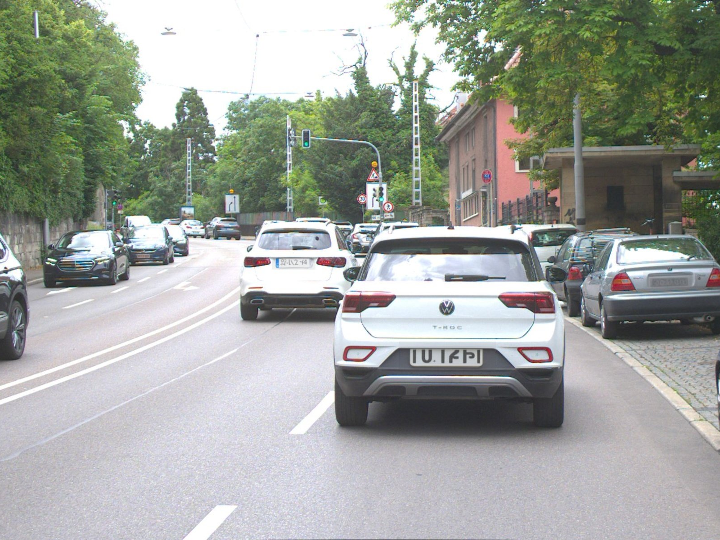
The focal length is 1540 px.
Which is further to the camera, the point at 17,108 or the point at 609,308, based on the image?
the point at 17,108

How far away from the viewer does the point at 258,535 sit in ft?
26.0

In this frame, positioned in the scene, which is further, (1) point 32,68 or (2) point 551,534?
(1) point 32,68

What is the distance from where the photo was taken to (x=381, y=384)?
10.8m

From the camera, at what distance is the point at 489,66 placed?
1294 inches

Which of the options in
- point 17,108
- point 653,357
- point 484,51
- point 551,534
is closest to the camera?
point 551,534

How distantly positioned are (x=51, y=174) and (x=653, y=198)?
19.7m

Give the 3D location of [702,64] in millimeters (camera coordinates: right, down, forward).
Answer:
(7478, -4448, 33540)

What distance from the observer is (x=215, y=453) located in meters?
10.7

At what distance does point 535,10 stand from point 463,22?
9.86 feet

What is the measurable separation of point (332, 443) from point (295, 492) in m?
1.97

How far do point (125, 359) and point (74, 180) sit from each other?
125 ft

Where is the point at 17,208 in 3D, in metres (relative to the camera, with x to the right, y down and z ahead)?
(-10.36, -1.84, 46.72)

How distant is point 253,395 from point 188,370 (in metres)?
2.61

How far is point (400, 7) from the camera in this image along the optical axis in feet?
108

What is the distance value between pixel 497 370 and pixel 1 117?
32.9 meters

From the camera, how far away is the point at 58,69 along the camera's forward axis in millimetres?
46469

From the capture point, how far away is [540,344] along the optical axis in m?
10.8

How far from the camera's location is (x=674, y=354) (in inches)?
724

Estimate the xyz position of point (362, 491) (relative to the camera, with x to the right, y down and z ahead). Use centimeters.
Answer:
(1, 130, 914)

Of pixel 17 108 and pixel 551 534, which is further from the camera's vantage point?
pixel 17 108

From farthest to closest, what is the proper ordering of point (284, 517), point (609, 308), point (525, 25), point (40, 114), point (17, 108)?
point (40, 114)
point (17, 108)
point (525, 25)
point (609, 308)
point (284, 517)

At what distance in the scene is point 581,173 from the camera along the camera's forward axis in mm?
44625
